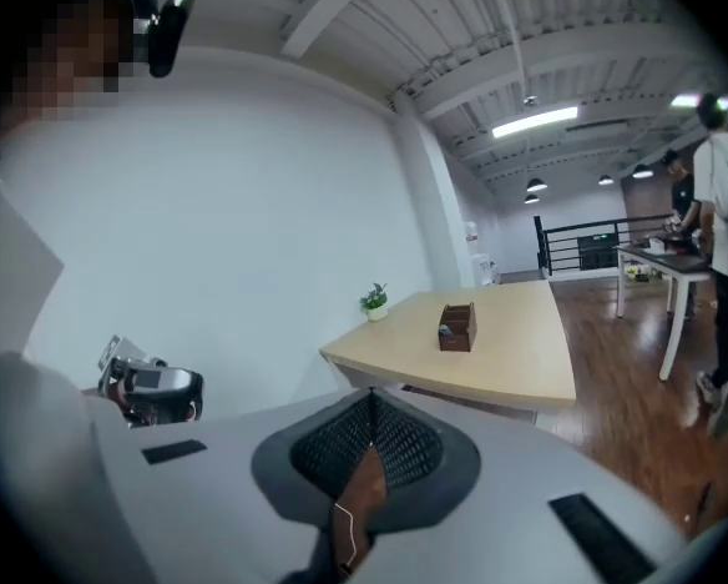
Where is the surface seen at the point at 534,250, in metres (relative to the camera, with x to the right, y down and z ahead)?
(4.519, -1.143, 3.911)

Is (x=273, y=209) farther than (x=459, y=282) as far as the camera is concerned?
No

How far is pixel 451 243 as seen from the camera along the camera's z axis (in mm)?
1668

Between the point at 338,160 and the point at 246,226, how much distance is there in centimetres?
78.7

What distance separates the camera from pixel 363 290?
1214 mm

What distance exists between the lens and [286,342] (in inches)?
34.05

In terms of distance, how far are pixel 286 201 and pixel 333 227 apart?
0.307 meters

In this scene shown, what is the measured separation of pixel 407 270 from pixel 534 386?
4.286ft

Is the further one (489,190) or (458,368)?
(489,190)

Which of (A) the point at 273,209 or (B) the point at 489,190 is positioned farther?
(B) the point at 489,190

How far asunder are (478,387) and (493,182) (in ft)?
19.263

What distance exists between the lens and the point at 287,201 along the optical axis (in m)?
0.908

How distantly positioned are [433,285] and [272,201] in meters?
1.551

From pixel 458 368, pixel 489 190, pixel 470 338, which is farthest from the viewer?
pixel 489 190

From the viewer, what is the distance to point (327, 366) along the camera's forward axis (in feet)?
3.262

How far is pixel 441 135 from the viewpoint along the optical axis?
94.85 inches

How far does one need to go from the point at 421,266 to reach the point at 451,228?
19.18 inches

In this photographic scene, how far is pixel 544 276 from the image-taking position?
2722mm

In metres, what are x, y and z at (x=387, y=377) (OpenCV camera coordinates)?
(0.078, 0.296, 0.617)

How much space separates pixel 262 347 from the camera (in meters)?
0.788

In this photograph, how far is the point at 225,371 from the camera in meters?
0.668

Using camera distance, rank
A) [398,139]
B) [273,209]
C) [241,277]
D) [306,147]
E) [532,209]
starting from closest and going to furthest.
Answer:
[241,277]
[273,209]
[306,147]
[398,139]
[532,209]

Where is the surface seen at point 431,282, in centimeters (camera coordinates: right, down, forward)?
(67.6, -9.4, 181.2)
